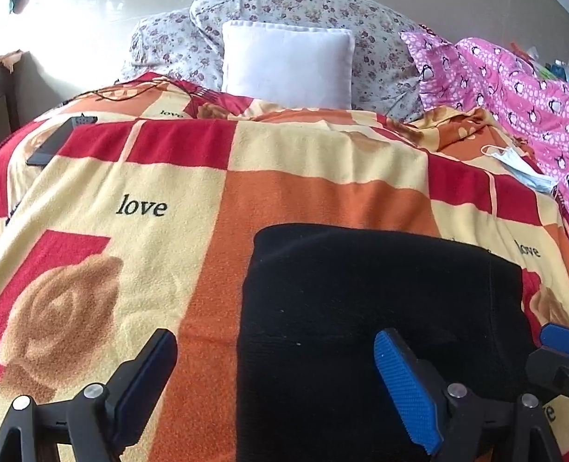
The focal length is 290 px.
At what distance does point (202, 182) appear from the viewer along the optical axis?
269 millimetres

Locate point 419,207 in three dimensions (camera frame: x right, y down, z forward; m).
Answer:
(0.151, -0.029, 0.294)

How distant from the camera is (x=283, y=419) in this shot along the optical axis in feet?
0.33

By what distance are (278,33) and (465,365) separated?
2.918 feet

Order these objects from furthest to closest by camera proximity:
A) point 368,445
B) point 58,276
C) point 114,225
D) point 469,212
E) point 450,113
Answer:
point 450,113, point 469,212, point 114,225, point 58,276, point 368,445

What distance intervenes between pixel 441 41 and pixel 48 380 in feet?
4.25

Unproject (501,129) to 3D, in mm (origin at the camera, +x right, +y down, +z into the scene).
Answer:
(678, -332, 666)

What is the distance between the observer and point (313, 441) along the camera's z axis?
0.313 feet

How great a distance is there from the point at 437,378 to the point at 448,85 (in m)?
1.08

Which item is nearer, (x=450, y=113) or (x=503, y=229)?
(x=503, y=229)

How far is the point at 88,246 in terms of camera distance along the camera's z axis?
0.676 feet

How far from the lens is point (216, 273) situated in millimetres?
203

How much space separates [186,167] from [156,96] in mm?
508

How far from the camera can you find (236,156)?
0.29m

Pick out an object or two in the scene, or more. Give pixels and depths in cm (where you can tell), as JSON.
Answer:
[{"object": "face mask", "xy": [517, 167]}, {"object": "pink penguin quilt", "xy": [568, 136]}, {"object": "white pillow", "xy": [290, 62], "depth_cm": 69.7}, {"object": "black pants", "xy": [360, 322], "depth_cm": 13.2}]

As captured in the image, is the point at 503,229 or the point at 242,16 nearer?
the point at 503,229

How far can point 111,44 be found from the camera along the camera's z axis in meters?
0.95

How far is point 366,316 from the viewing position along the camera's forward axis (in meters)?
0.13
